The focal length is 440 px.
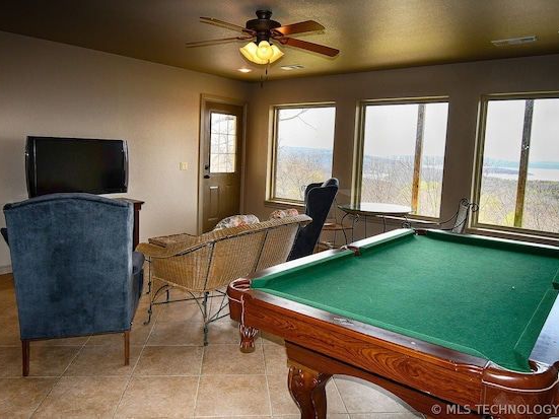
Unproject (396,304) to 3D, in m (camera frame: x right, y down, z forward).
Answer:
(0.45, 0.37, 1.69)

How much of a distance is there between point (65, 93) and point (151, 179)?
1.53 meters

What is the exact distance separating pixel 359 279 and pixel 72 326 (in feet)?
6.15

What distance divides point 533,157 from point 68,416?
5.12 metres

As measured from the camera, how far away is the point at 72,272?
107 inches

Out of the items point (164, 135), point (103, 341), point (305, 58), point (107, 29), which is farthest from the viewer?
point (164, 135)

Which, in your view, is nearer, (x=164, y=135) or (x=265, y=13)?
(x=265, y=13)

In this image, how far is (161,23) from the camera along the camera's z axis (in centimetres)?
420

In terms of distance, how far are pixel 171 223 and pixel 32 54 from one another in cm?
278

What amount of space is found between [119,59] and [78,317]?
4.02m

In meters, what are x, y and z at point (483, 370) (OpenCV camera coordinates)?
(0.54, 0.43, 1.16)

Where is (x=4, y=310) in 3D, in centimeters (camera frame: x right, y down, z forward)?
(-233, 86, 386)

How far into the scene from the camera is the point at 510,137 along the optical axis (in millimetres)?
5139

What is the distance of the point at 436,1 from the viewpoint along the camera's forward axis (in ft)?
10.7

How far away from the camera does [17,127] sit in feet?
16.2

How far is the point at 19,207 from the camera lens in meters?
2.55

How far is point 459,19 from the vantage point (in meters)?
3.66

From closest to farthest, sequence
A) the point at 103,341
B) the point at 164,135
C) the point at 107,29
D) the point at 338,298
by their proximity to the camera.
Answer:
the point at 338,298, the point at 103,341, the point at 107,29, the point at 164,135

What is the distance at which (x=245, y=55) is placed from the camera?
365 cm

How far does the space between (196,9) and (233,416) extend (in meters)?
3.12

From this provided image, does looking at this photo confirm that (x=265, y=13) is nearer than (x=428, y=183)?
Yes

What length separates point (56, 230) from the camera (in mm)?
2625

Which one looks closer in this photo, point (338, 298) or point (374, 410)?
point (338, 298)
